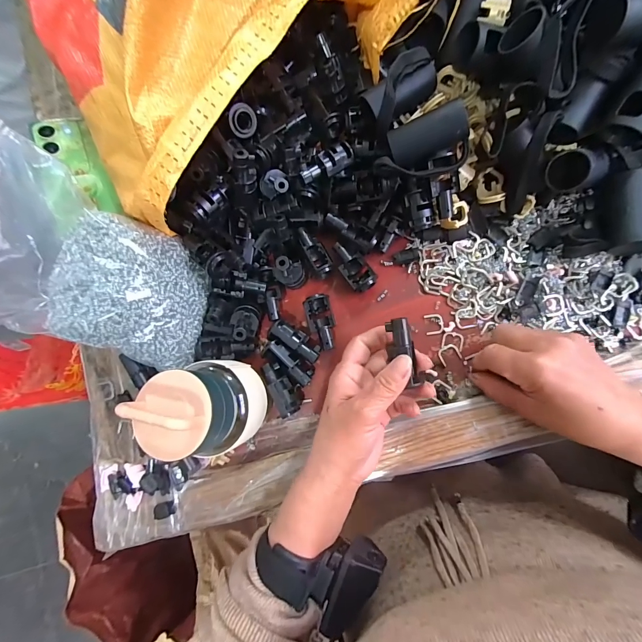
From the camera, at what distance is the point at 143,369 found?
1.001 feet

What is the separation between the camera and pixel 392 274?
12.55 inches

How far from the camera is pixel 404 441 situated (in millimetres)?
284

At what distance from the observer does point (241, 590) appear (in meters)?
0.231

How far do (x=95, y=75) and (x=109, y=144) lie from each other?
2.13 inches

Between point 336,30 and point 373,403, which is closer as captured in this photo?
point 373,403

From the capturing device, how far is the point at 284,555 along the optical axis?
0.232 m

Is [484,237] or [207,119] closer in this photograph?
[207,119]

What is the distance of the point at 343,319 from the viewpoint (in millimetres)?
320

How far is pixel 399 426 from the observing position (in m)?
0.286

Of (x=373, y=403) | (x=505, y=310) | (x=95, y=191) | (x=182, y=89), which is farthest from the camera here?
(x=95, y=191)

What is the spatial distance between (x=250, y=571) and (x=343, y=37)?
0.483 m

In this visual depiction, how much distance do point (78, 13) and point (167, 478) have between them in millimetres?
444

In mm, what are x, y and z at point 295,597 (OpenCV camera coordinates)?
(-17, 189, 220)

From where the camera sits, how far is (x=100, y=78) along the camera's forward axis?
28.4cm

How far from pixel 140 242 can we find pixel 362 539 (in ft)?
0.982

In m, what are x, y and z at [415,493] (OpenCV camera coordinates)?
(0.102, 0.187, 0.350)

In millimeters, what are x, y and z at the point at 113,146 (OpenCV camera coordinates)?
(-191, -162, 298)

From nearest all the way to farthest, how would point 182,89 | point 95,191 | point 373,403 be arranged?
point 373,403
point 182,89
point 95,191

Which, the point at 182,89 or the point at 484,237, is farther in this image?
the point at 484,237

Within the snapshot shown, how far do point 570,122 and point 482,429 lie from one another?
25.3 centimetres

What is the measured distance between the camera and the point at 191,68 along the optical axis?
254 millimetres

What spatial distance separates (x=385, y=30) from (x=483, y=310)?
0.251 m
